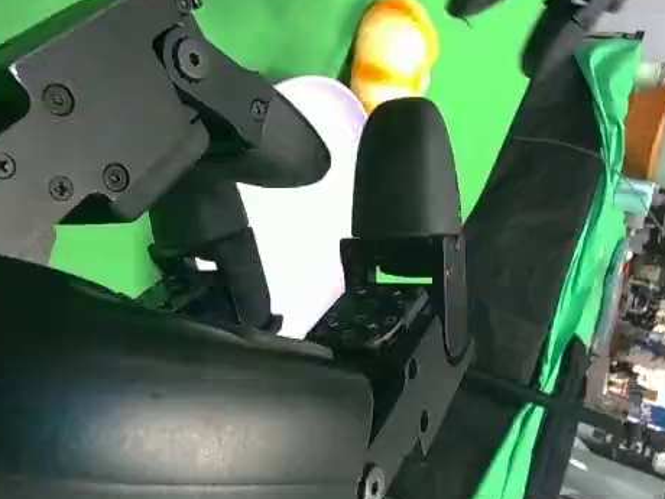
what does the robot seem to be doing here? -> Probably a tabletop food or plate handling task
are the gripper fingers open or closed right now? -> They're open, with a clear gap between them.
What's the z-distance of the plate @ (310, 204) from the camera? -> 406 millimetres or so.
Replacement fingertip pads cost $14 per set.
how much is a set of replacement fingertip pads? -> A set costs $14.
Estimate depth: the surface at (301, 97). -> Close to 356 millimetres.
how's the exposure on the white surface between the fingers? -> It's very bright and looks blown out, with almost no detail visible.
